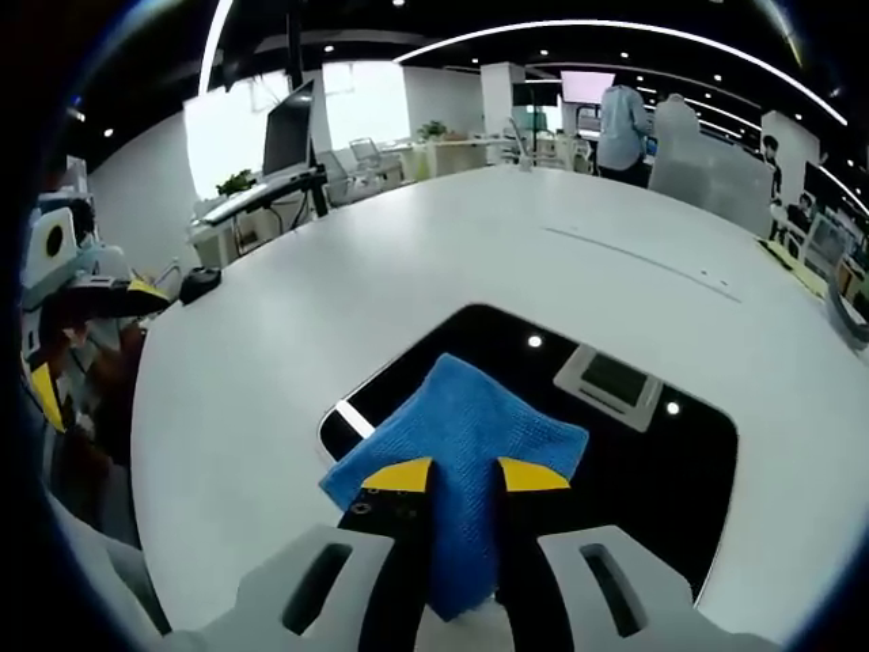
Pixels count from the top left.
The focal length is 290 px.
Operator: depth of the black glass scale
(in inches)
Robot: about 4.4 inches
